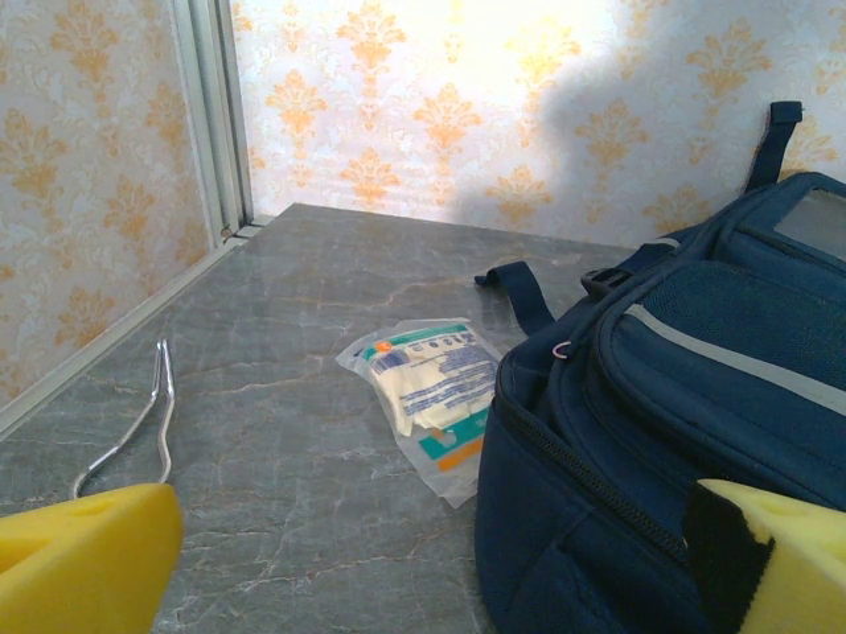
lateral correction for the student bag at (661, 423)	right
